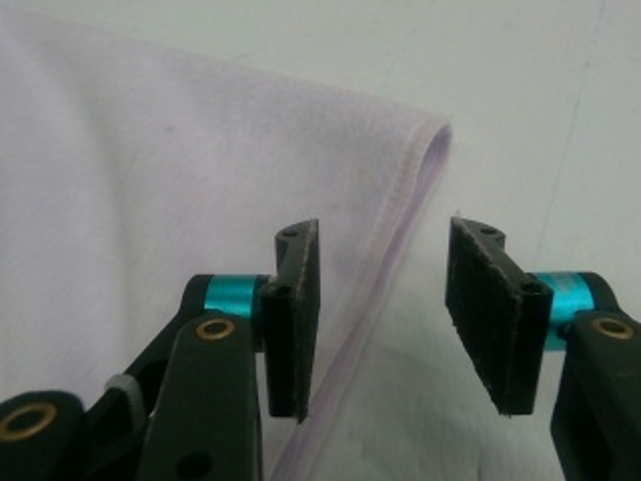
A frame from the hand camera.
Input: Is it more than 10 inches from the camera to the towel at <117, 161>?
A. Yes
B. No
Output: B.
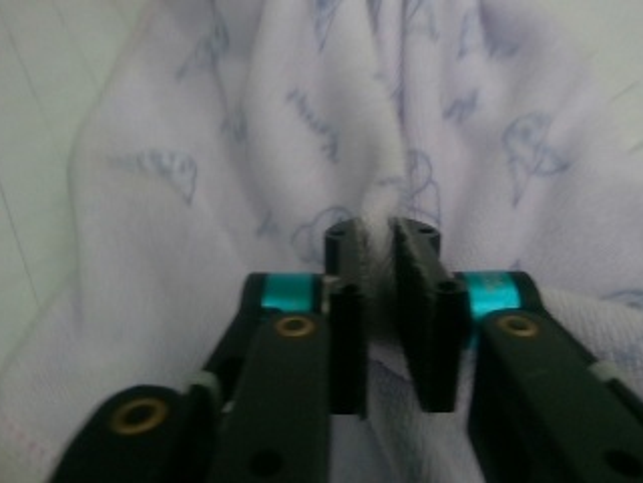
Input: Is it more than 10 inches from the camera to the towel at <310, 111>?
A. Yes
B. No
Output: B.
